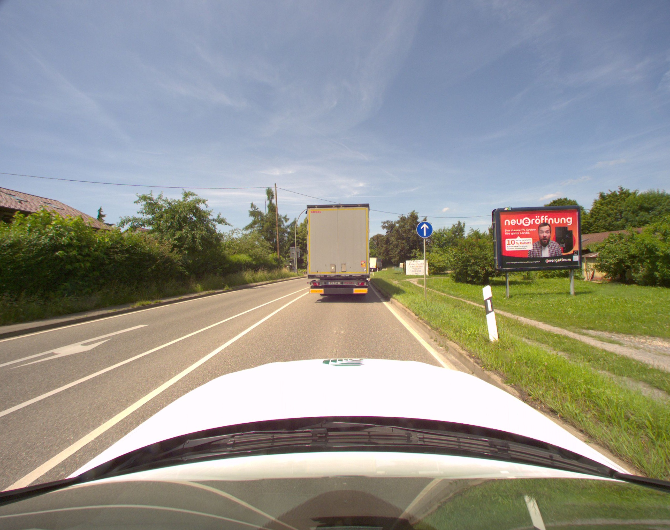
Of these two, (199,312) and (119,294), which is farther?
(119,294)

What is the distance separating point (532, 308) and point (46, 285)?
16469 mm

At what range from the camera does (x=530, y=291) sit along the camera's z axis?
13095 millimetres

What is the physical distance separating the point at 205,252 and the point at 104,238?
688 centimetres

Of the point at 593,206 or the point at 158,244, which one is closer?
the point at 158,244

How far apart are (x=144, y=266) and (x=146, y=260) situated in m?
0.30

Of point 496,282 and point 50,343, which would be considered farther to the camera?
point 496,282

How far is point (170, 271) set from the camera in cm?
1326

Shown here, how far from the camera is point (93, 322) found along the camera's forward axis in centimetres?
712

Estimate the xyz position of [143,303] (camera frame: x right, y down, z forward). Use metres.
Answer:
(-7.27, 1.47, 9.32)

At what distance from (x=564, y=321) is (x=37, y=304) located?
15474mm

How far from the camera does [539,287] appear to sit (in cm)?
1517

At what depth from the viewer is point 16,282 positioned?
732 centimetres

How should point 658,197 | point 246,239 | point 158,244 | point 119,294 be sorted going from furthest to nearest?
point 658,197 → point 246,239 → point 158,244 → point 119,294

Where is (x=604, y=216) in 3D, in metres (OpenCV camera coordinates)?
(38.77, -6.84, 36.70)

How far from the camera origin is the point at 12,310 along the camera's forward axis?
22.5 ft

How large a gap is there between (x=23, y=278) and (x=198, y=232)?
7.77m

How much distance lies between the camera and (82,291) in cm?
899

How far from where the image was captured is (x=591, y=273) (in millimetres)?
17507

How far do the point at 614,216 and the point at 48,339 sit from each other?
55543 millimetres

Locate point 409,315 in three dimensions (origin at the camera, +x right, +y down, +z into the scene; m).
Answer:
(2.02, 1.50, 7.28)

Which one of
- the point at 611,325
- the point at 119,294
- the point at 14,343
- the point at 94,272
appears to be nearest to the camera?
the point at 14,343

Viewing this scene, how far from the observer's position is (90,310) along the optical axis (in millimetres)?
8705
